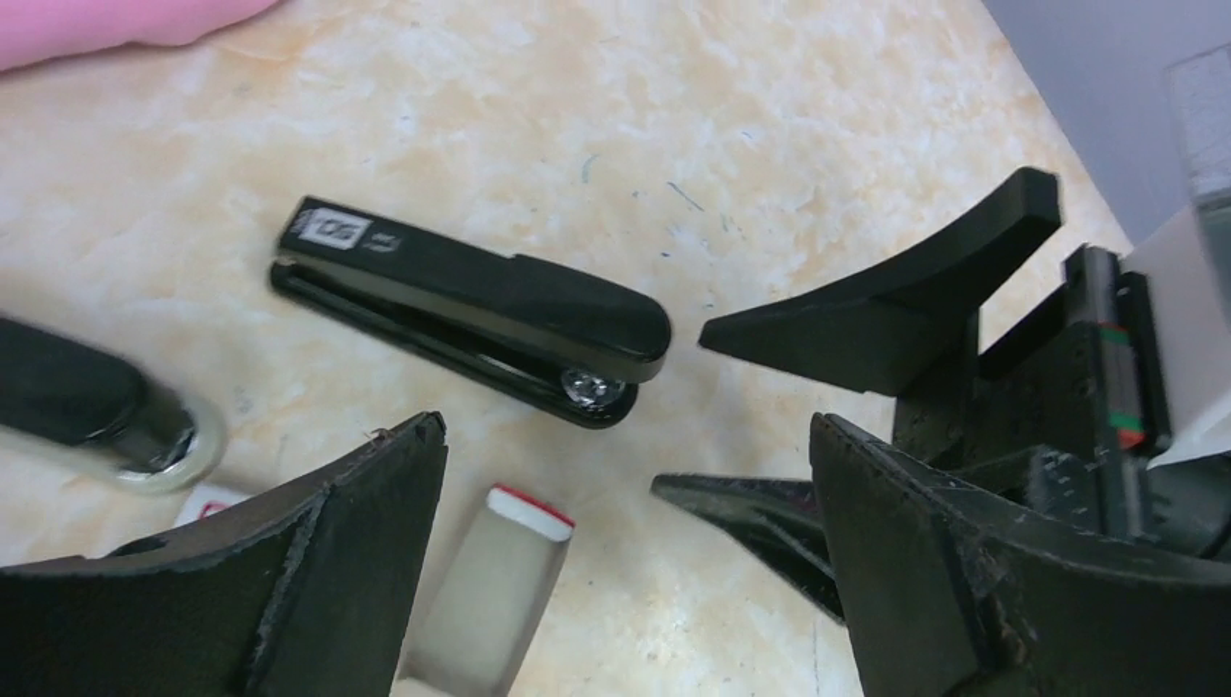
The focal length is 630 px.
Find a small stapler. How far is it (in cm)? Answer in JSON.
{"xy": [536, 327], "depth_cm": 21.7}
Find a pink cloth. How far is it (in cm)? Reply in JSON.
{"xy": [48, 28], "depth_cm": 22.2}
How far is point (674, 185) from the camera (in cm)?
33.6
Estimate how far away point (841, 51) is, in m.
0.424
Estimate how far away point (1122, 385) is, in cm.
13.7
